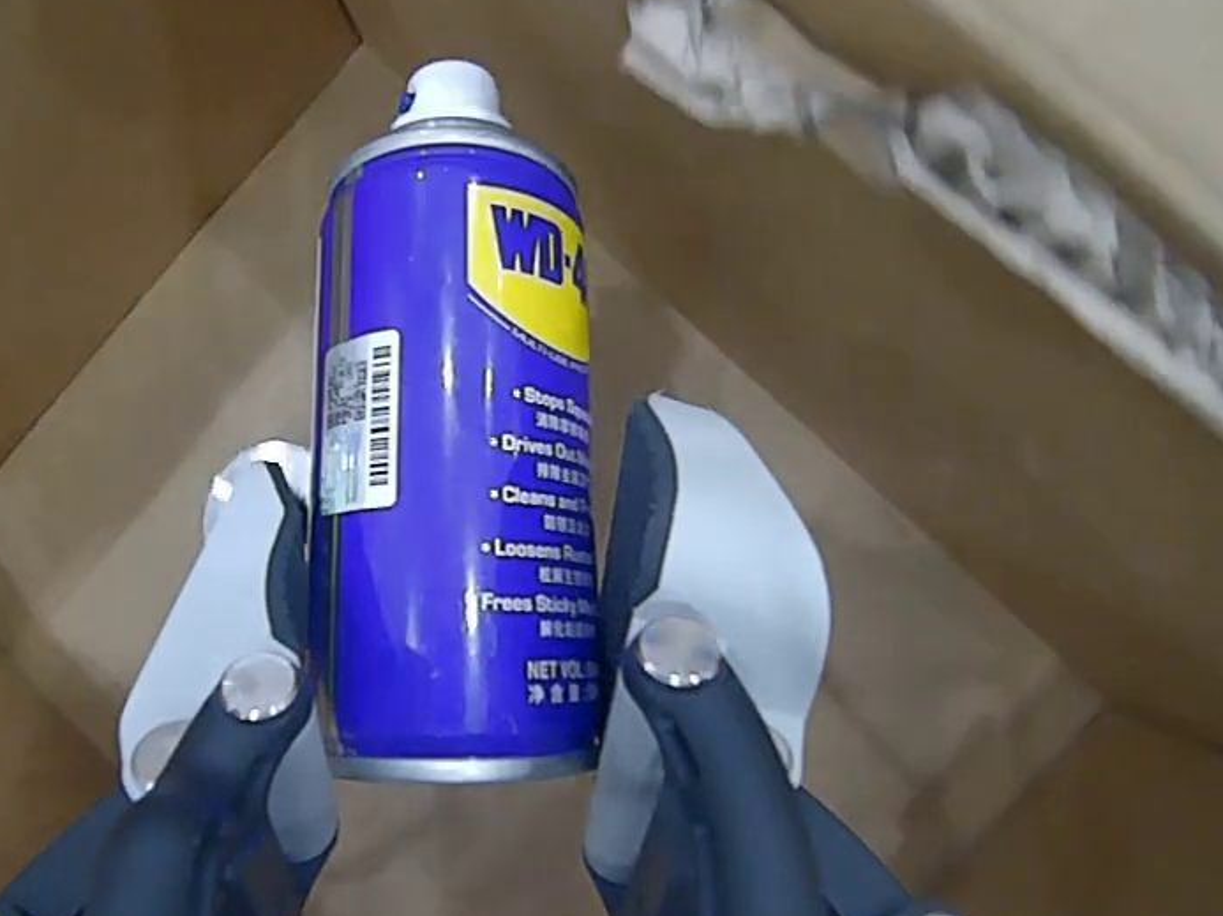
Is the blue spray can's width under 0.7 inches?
No

